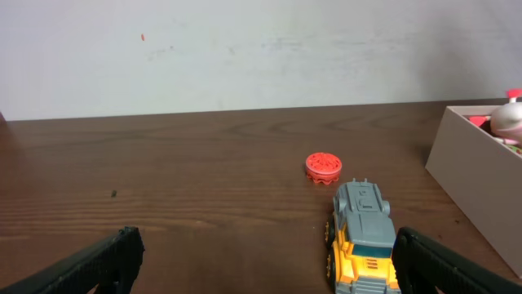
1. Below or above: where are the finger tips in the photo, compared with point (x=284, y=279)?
above
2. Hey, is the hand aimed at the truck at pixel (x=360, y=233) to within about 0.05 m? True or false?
false
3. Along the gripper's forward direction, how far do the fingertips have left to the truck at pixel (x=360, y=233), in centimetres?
9.8
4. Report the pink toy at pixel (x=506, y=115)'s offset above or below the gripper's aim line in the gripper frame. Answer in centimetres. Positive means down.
3.4
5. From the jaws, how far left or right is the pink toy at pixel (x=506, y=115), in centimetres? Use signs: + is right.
29.7
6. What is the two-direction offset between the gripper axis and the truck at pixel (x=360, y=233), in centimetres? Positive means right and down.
8.2, 9.1
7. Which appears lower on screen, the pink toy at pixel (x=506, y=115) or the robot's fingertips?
the robot's fingertips
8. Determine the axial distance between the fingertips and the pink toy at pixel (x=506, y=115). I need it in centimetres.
23.4
